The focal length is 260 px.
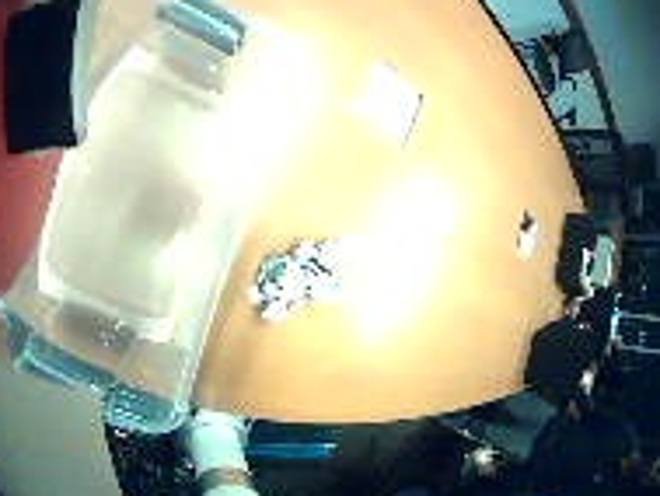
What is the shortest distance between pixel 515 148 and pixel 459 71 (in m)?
0.382

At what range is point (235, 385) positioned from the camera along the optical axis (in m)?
0.446

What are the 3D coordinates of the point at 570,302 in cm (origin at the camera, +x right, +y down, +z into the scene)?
(145.8, 41.2, 120.9)

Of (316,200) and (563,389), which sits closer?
(316,200)

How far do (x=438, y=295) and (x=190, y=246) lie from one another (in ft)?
1.846

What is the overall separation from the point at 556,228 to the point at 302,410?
4.492ft

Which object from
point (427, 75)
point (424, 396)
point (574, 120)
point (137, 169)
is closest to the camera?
point (137, 169)

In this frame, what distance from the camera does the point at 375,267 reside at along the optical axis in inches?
21.20

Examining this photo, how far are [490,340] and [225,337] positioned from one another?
837 millimetres

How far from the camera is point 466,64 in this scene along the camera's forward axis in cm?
59.5

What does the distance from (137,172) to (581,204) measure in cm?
219.3

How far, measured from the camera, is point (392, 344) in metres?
0.589

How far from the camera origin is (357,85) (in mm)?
462

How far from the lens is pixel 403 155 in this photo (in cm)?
53.4

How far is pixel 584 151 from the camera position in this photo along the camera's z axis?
203.7cm

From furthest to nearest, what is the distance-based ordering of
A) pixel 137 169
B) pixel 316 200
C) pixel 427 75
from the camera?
pixel 427 75 → pixel 316 200 → pixel 137 169

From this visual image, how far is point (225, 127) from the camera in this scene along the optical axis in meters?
0.366

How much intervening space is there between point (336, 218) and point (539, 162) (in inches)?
39.83

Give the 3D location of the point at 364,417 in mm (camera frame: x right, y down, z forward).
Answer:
(70, 414, 585)

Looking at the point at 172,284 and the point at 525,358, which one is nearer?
the point at 172,284

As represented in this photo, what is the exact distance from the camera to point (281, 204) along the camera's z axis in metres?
0.439

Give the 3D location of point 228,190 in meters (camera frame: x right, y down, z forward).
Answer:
(-0.155, -0.082, 0.382)
